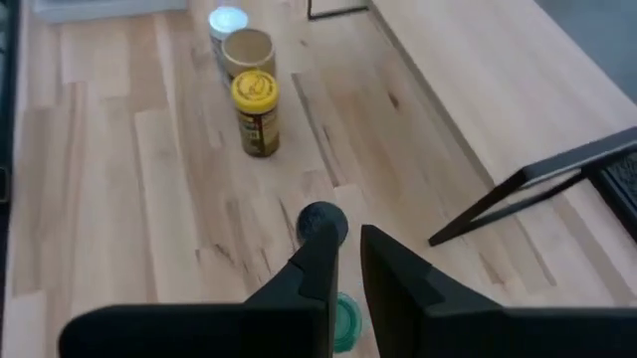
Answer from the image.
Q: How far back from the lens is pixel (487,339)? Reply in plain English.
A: In this image, the depth of pixel (487,339) is roughly 0.040 metres.
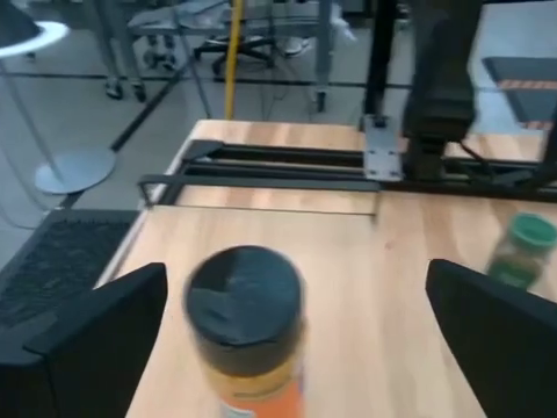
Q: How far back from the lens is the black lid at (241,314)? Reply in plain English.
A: In this image, the depth of the black lid at (241,314) is roughly 0.129 metres.
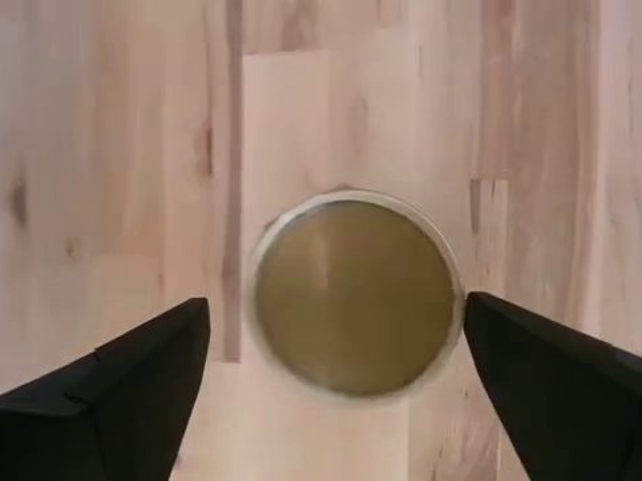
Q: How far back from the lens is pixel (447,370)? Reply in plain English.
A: In this image, the depth of pixel (447,370) is roughly 0.222 metres.
